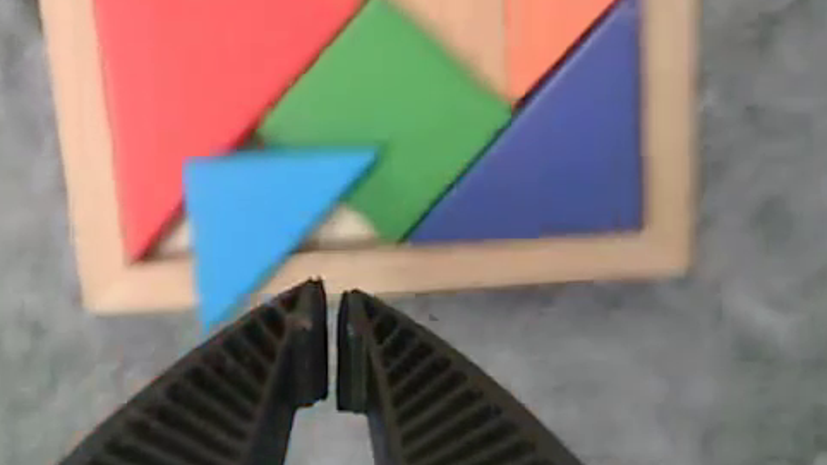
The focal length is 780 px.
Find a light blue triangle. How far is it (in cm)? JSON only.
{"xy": [247, 218], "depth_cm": 15.3}
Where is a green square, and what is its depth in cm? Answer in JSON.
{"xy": [400, 100], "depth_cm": 15.5}
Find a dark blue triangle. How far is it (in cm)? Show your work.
Position in the image: (563, 148)
Opposite edges: (519, 111), (641, 217)
Size in the image = √((641 − 519)² + (217 − 111)²) = 162 px
True size ≈ 3.4 cm
Distance = focal length × true size / size in the image = 780 × 3.4 / 162 = 16.4 cm
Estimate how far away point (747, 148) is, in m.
0.167
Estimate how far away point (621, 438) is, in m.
0.176
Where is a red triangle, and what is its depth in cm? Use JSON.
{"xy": [177, 30], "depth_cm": 15.1}
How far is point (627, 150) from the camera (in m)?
0.161
